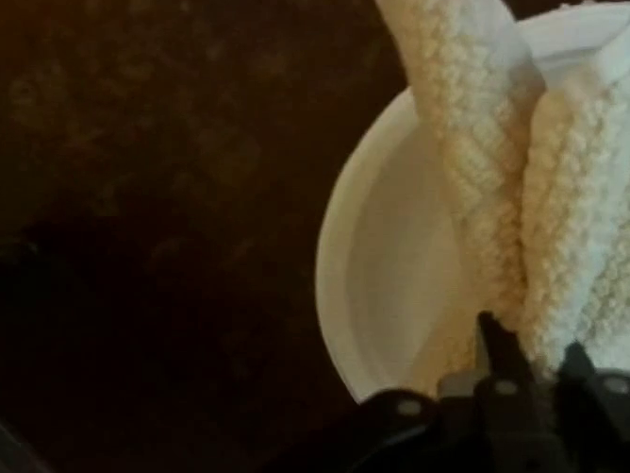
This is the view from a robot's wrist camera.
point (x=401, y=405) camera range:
116 millimetres
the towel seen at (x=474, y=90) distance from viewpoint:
150 millimetres
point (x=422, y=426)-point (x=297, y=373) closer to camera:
point (x=422, y=426)
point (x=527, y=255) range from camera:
151 millimetres
